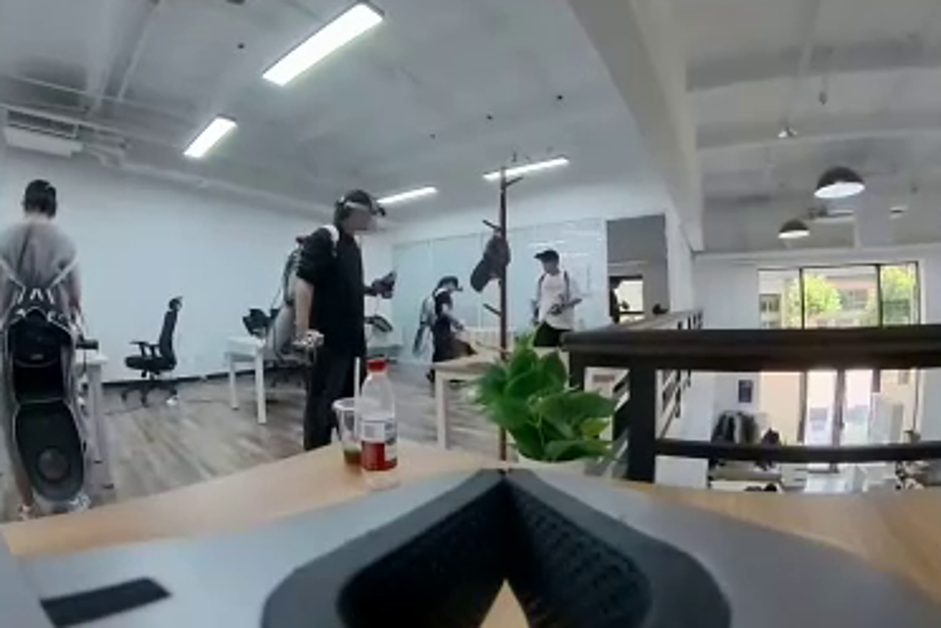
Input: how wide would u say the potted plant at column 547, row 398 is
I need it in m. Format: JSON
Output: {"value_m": 0.117}
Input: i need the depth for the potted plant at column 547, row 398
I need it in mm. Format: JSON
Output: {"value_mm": 508}
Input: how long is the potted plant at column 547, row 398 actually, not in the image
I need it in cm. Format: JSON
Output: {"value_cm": 20.4}
